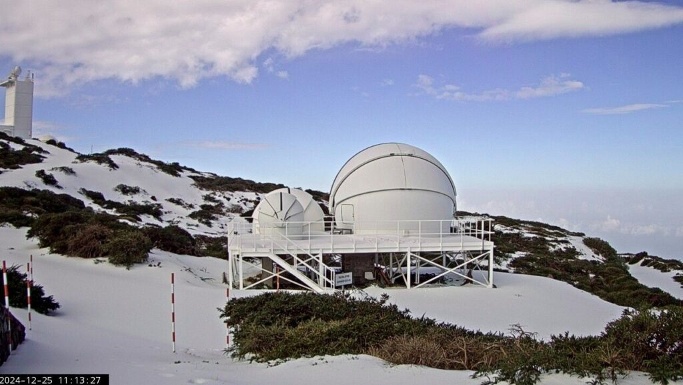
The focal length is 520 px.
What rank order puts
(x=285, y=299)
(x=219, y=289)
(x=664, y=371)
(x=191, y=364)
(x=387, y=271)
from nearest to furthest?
1. (x=664, y=371)
2. (x=191, y=364)
3. (x=285, y=299)
4. (x=219, y=289)
5. (x=387, y=271)

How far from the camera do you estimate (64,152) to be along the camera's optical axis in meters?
52.5

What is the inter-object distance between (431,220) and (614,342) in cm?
1236

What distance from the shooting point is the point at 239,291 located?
1720cm

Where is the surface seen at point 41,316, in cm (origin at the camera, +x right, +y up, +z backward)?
(-572, -237, -998)

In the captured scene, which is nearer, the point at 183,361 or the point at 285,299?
the point at 183,361

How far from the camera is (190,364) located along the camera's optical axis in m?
7.52

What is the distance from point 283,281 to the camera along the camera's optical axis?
19.3 meters

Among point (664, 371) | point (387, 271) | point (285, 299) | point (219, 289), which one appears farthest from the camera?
point (387, 271)

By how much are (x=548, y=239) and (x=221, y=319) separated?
116 ft

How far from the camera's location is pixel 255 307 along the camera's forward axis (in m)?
9.74

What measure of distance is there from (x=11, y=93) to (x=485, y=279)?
169 feet

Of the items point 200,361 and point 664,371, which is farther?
point 200,361

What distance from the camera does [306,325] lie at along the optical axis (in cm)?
834

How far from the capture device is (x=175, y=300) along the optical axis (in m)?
14.4

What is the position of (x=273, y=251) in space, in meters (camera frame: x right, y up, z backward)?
(-2.36, -2.07, -18.25)

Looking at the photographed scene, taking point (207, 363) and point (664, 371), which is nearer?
point (664, 371)

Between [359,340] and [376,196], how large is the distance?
13041mm

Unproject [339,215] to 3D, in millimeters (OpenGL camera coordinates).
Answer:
(-99, -958, -22109)

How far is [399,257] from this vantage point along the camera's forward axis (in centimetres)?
2223

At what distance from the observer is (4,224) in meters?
20.8

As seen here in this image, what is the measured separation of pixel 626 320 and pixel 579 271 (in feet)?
82.8

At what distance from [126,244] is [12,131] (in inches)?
1769
